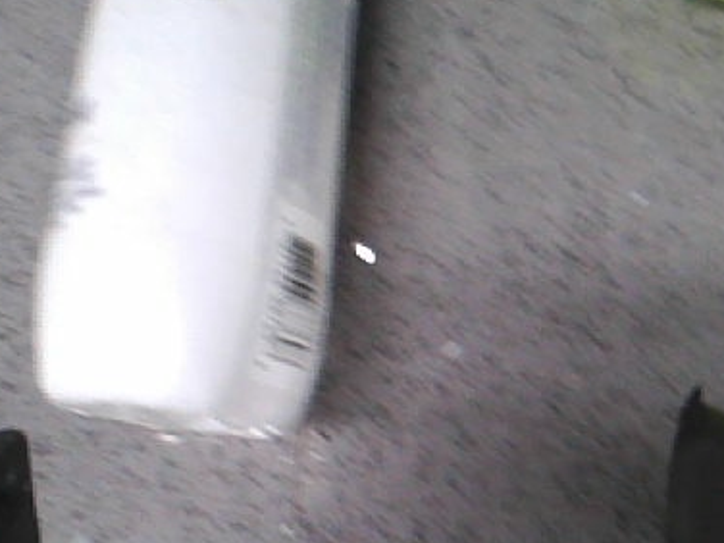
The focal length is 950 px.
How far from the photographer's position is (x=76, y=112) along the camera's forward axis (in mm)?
242

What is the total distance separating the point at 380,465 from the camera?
0.879 feet

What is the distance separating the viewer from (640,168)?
0.281m

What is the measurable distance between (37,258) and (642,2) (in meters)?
0.206

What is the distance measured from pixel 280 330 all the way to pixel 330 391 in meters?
0.053

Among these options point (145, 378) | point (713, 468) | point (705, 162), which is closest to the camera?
point (713, 468)

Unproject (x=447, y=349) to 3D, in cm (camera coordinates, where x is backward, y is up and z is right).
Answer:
(-27.4, -2.2, 2.5)

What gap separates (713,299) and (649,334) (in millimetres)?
20

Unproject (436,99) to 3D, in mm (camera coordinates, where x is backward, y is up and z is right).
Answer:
(-296, 54, 23)

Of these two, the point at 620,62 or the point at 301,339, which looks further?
the point at 620,62

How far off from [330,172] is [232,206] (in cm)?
3.5

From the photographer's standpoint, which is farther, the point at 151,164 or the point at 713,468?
the point at 151,164

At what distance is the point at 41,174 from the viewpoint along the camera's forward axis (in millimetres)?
307

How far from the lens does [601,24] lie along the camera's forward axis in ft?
0.971

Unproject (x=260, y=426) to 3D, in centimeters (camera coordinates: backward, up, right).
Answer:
(-23.1, -3.8, -2.5)

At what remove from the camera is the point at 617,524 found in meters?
0.256

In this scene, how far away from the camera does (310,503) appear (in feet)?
0.877

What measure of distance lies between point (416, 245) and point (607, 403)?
0.229 ft

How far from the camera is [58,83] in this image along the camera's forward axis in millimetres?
316

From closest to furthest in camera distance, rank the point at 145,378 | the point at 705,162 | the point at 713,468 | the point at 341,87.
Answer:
the point at 713,468
the point at 145,378
the point at 341,87
the point at 705,162

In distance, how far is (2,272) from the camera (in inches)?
11.76

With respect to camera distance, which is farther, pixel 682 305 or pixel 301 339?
pixel 682 305

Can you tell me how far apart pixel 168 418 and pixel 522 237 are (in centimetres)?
11.7
